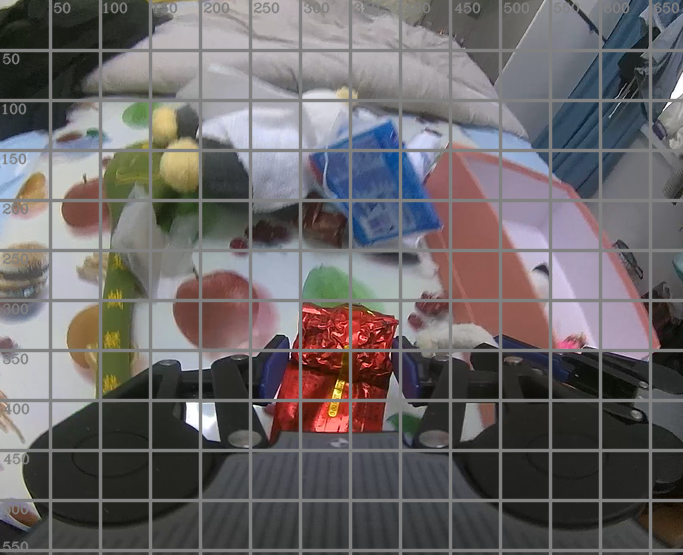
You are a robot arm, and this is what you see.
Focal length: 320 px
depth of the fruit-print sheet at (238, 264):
33.2 cm
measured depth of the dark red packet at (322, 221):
35.9 cm
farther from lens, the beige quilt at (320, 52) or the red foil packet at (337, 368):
the beige quilt
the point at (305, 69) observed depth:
50.7 cm
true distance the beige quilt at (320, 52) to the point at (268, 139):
41.3 cm
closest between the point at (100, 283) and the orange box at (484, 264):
the point at (100, 283)
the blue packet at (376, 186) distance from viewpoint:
33.1 cm
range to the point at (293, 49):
53.9 cm
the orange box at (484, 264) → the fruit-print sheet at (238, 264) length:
26.7 cm
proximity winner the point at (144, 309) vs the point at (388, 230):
the point at (144, 309)
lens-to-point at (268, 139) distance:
29.8 cm
